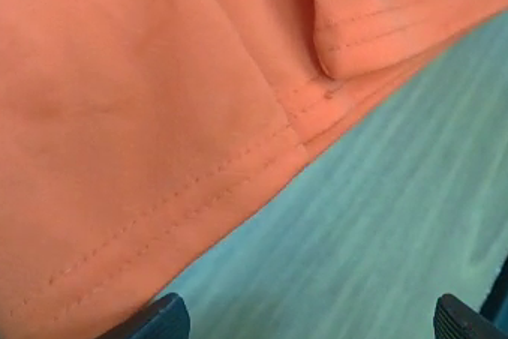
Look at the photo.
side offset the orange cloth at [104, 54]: left by 49 millimeters
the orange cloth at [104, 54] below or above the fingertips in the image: above
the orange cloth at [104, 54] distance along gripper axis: 42 millimeters
